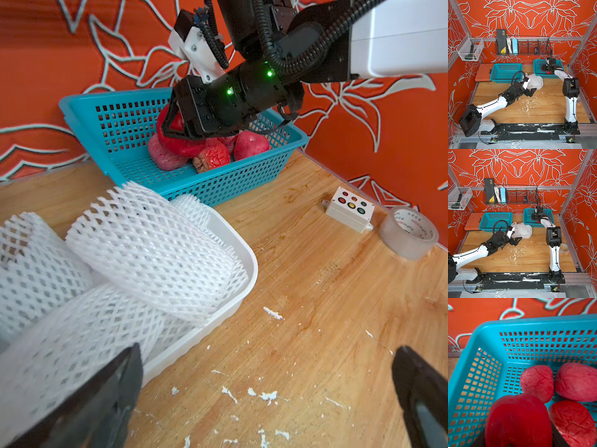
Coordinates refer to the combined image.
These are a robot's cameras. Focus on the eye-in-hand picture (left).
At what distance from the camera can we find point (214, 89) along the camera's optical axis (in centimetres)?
29.8

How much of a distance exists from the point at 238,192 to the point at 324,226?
0.575ft

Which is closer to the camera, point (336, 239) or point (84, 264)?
point (84, 264)

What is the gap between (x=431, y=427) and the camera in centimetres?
7.0

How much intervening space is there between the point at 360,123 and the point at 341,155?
3.76 inches

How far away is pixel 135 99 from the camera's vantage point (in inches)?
19.43

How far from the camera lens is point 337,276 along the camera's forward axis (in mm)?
384

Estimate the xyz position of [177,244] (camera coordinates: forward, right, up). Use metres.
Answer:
(0.265, -0.044, -0.018)

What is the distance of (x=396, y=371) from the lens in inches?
3.34

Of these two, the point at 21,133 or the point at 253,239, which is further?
the point at 21,133

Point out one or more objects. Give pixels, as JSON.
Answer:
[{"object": "foam nets", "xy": [146, 252]}]

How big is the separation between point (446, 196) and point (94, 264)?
0.653 metres

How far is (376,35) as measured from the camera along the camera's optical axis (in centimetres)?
17.5

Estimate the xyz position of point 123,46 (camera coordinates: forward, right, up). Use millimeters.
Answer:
(467, -170, 290)

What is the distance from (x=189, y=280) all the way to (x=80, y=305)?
0.289 feet

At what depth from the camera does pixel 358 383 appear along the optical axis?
284 millimetres

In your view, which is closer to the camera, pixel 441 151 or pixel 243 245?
pixel 243 245

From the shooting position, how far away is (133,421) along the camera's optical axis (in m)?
0.259
